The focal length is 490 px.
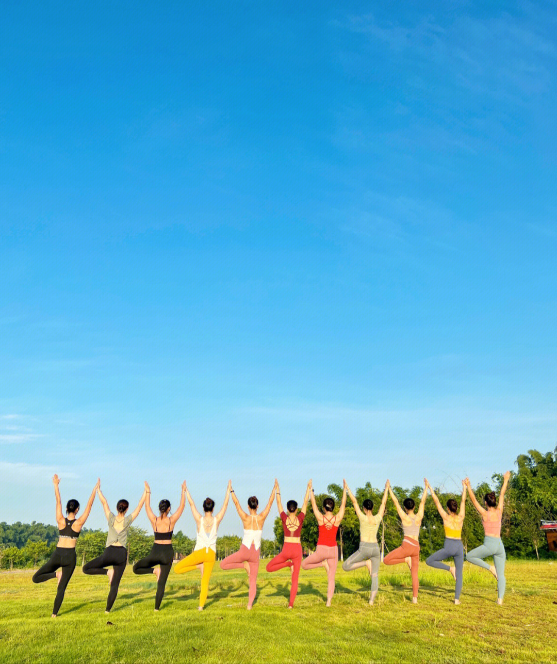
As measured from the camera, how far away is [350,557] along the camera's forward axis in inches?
545

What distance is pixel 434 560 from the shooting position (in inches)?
548

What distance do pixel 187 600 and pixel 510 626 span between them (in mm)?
9267

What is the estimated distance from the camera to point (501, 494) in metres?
14.4

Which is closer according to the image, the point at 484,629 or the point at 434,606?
the point at 484,629

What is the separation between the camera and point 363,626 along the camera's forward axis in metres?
11.2

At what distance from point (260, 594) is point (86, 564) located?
22.4ft

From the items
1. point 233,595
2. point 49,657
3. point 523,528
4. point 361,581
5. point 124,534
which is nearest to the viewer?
point 49,657

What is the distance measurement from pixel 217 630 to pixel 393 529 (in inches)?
1732

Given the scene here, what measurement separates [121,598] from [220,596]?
10.7 feet

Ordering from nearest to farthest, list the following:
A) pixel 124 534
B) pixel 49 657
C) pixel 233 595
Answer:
pixel 49 657 < pixel 124 534 < pixel 233 595

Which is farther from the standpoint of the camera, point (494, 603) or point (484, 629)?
point (494, 603)

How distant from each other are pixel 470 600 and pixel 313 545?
165 ft

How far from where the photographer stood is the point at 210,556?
43.4 feet

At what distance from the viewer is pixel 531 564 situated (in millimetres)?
37094

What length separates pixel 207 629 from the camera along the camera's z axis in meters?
10.5

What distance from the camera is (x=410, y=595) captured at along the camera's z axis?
15680 mm

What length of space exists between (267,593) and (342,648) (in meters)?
8.89

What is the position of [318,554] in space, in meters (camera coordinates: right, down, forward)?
(1.13, 6.21, 13.64)

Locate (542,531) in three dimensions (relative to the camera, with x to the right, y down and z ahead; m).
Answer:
(27.00, 20.39, 49.97)

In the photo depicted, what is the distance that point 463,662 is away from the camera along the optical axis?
8.30m

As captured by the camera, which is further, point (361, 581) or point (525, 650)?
point (361, 581)

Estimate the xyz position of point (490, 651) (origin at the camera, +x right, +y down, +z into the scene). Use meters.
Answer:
(3.89, 5.88, 8.99)
